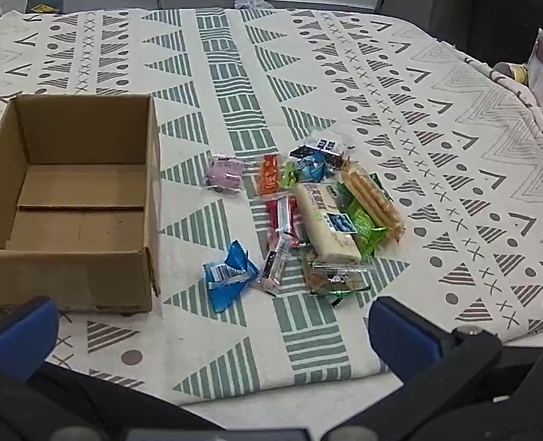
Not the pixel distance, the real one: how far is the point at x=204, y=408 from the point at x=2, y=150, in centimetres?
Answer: Looks like 30.8 centimetres.
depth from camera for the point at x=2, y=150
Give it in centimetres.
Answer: The depth is 40.7 centimetres.
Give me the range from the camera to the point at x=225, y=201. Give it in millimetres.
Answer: Maybe 520 millimetres.
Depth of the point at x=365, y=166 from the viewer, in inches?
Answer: Looks like 23.8 inches.
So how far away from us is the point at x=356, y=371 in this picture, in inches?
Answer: The depth is 16.1 inches.
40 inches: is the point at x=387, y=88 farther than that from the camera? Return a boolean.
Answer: False
